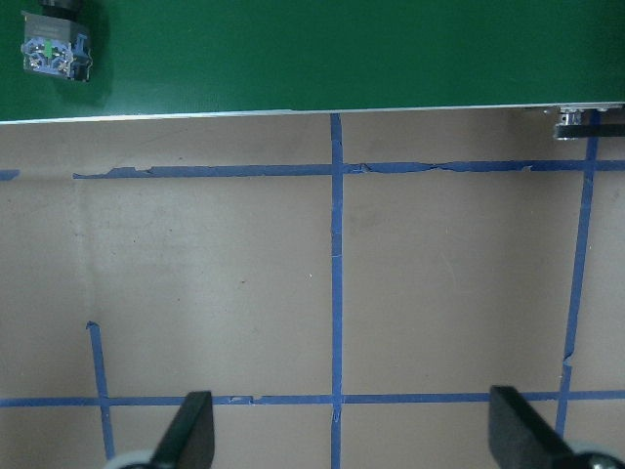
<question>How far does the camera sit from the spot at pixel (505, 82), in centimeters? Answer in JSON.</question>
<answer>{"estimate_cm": 34.2}</answer>
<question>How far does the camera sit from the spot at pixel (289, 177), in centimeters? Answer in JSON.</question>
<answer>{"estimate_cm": 42.9}</answer>
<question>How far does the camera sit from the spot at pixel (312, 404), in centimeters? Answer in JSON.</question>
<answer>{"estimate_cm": 47.9}</answer>
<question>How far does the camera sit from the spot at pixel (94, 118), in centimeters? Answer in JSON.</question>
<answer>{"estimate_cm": 34.9}</answer>
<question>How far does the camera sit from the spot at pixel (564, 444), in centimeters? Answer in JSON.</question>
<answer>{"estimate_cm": 11.2}</answer>
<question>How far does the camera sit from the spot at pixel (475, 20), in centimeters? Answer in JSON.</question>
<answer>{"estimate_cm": 33.6}</answer>
